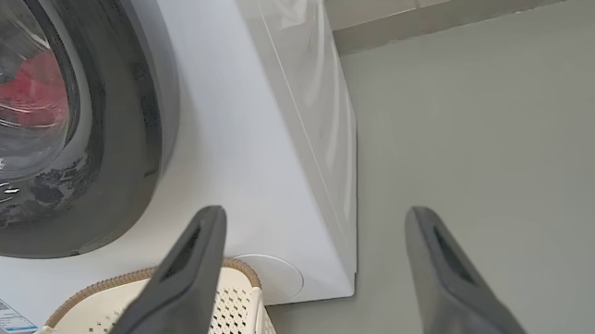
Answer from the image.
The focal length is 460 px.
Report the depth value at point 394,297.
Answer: 23.8 in
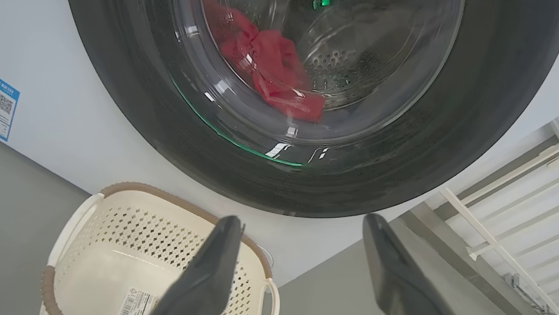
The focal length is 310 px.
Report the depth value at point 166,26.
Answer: 14.5 in
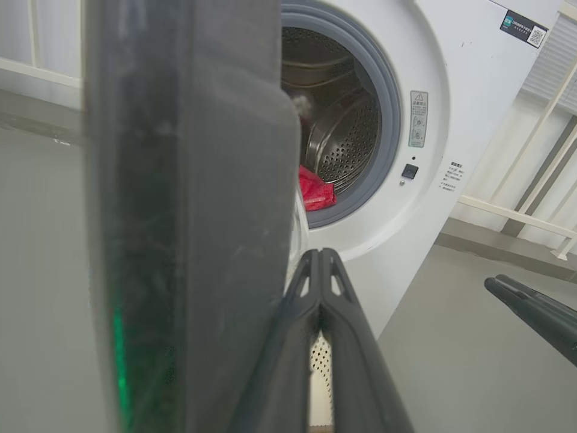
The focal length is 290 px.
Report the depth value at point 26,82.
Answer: 57.9 in
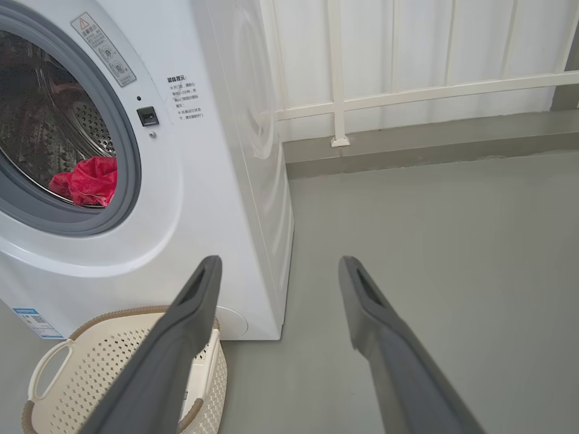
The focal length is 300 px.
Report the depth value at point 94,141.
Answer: 31.3 in
